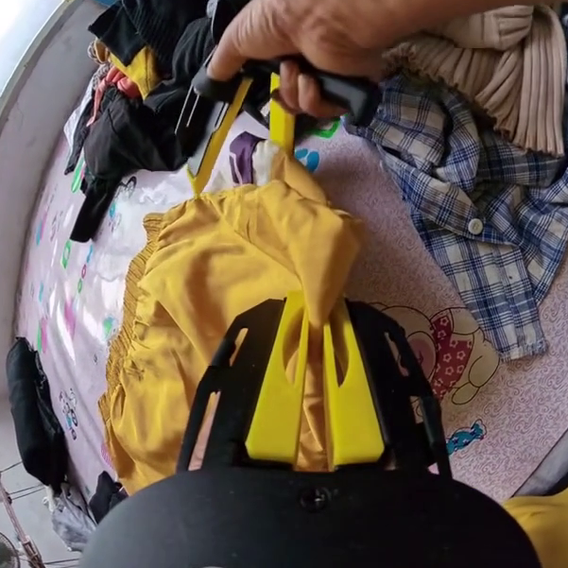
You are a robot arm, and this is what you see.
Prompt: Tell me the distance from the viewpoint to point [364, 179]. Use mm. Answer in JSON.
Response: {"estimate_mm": 406}

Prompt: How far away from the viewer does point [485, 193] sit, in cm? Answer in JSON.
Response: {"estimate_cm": 30.3}

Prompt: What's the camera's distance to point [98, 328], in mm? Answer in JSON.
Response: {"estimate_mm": 750}

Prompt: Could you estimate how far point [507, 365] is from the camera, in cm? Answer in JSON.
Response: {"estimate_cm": 27.5}

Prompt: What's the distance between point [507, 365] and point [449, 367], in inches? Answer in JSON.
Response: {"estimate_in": 3.4}

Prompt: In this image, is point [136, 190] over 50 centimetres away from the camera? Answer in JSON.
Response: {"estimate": true}

